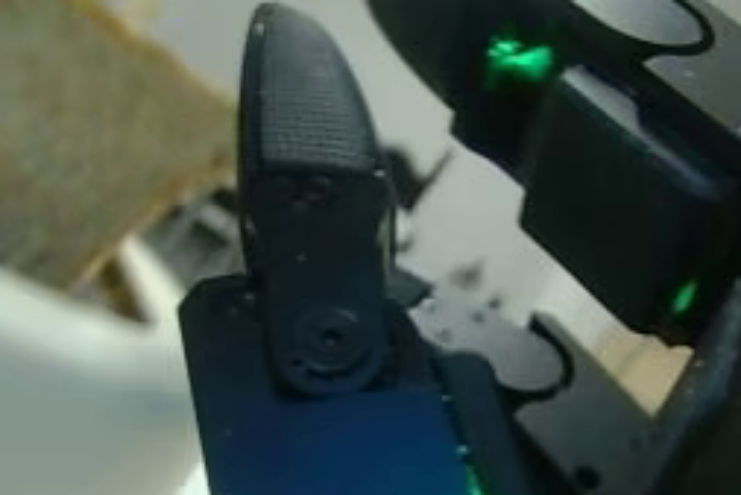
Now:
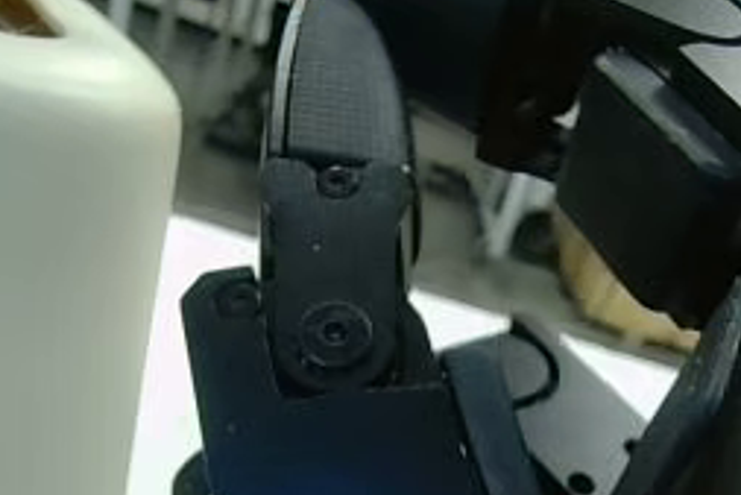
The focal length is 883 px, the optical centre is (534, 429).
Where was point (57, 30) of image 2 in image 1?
[150, 317]
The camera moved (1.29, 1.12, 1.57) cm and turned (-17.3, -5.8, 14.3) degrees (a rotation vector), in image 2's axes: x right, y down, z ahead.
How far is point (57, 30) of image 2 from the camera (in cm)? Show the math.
In image 1: (150, 317)
Lens distortion: small
Without the rotation = (150, 317) rotated by (17.3, 5.8, -14.3) degrees = (180, 135)
Disparity in x = 180 - 57 = 123 px
Pixels from centre = 180 - 534 = -354 px
Depth = (focal length × move right - pixels from centre × move ahead) / disparity = (883 × 1.29 - (-354) × 1.57) / 123 = (1139.07 - (-555.78)) / 123 = 1694.85 / 123 = 13.8 cm
